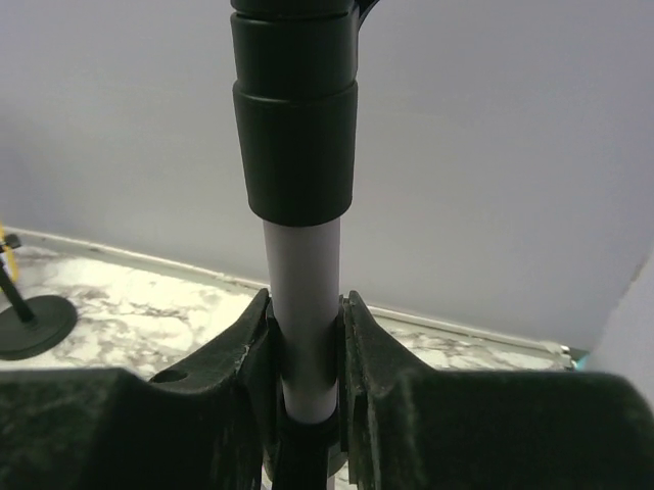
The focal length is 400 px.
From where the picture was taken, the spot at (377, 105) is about 44.1 cm away.
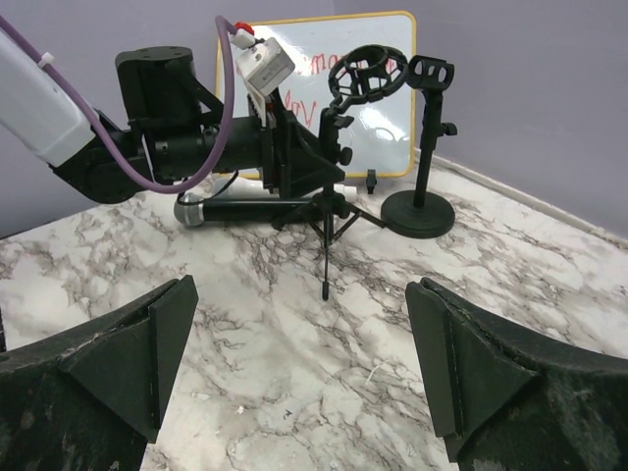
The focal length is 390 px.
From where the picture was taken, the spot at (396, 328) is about 43.5 cm away.
